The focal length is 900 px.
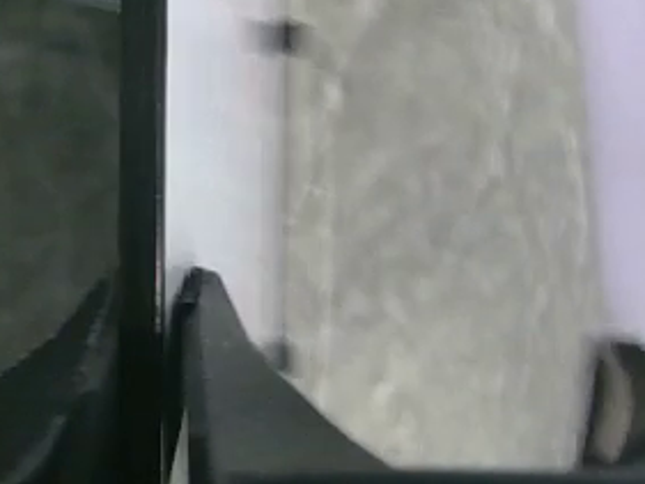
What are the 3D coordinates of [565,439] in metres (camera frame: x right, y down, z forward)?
(0.204, 0.167, 0.815)

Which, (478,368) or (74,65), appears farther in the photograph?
(478,368)

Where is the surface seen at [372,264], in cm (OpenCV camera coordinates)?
(2.8, 1.3, 53.9)

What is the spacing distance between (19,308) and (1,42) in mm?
101

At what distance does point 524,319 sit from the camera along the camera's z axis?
2.379ft

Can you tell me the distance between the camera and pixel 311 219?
483 mm

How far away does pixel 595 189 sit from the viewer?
83.7 centimetres

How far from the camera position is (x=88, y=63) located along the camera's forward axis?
350 millimetres

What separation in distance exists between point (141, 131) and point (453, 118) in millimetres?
514

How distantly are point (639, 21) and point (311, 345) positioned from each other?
485 mm

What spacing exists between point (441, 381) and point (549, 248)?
0.20 m

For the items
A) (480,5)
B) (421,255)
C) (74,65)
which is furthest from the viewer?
(480,5)

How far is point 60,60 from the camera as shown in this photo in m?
0.34

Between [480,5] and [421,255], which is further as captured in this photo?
[480,5]

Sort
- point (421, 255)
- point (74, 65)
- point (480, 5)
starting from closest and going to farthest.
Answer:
1. point (74, 65)
2. point (421, 255)
3. point (480, 5)

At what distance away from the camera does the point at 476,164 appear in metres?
0.64

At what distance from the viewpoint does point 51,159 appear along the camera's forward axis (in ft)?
1.11

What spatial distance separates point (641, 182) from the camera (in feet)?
2.84

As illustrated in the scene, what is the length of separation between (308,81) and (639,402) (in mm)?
241

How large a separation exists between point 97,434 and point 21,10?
279 millimetres

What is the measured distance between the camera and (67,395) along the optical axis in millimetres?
88

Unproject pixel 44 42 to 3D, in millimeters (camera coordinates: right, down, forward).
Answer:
(-107, -77, 332)
